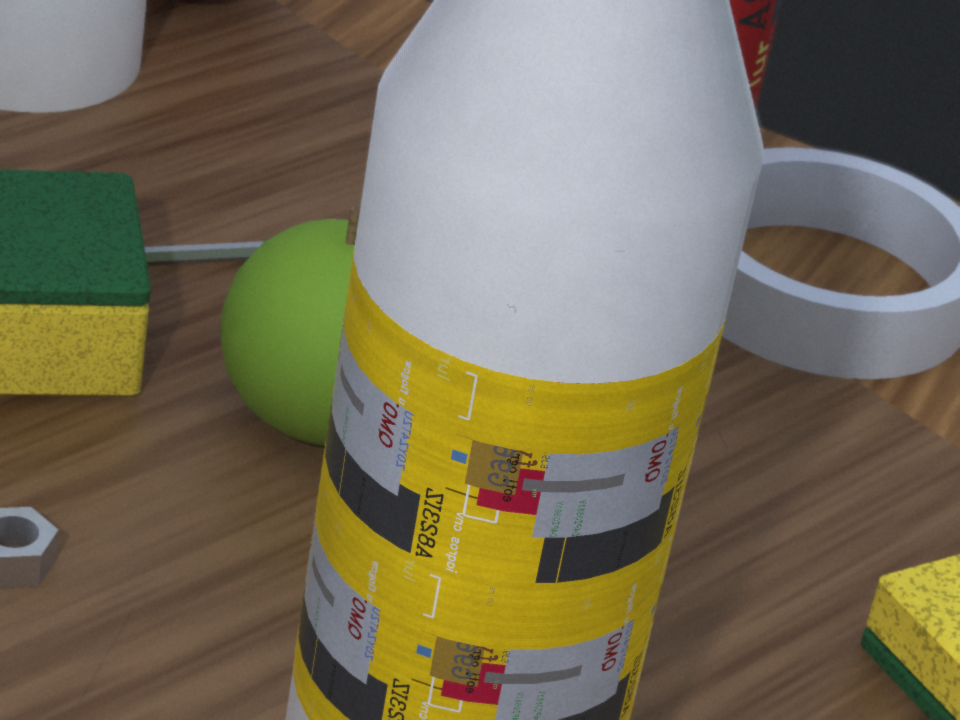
camera to point (243, 285) distance pls
Answer in a sentence.
=> Point (243, 285) sits 0.733 metres from the camera.
Which is closer to where the photo was taken from, point (374, 29) or point (68, 578)? Answer in a sentence.
=> Comparing how far point (374, 29) and point (68, 578) are from the camera, the nearer is point (68, 578).
Guess how far point (510, 679) is from the lens. Answer in a sentence.
=> In this image, the depth of point (510, 679) is roughly 0.571 metres.
what's the real distance point (374, 29) to point (13, 22)
Answer in a sentence.
=> A straight line from point (374, 29) to point (13, 22) would be 0.147 metres long.
